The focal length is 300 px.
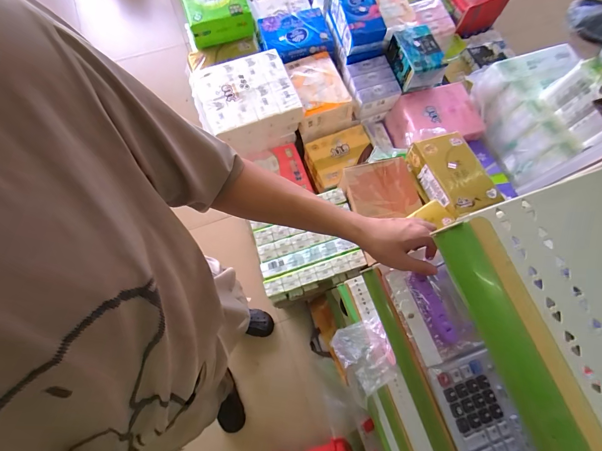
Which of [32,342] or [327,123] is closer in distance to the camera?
[32,342]

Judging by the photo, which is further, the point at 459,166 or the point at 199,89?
the point at 199,89

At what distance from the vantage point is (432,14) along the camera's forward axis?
1.32 m

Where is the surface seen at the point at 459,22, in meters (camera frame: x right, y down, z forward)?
(0.848, -1.084, 1.603)

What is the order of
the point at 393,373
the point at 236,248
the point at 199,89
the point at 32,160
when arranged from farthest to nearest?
the point at 236,248 → the point at 199,89 → the point at 393,373 → the point at 32,160

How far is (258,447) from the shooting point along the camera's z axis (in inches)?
54.97

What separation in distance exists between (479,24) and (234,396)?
2294 mm

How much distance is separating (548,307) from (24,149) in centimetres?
36.3

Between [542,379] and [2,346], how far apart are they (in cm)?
35.0

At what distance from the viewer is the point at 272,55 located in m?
1.18

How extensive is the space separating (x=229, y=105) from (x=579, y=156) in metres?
1.04

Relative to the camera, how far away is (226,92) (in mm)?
1122

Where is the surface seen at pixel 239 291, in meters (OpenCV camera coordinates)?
(-0.154, 0.166, 0.751)

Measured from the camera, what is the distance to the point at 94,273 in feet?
0.73

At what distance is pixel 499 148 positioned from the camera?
1163mm

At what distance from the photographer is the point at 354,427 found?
1247mm

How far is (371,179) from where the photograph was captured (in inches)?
38.65

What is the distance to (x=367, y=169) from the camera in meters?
0.99

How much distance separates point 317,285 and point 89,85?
0.85 metres

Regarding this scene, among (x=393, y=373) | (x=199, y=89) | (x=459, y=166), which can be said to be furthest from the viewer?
(x=199, y=89)

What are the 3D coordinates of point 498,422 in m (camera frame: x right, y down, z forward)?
(0.280, 0.279, 0.424)

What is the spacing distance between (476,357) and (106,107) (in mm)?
543

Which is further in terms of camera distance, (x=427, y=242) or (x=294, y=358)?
(x=294, y=358)
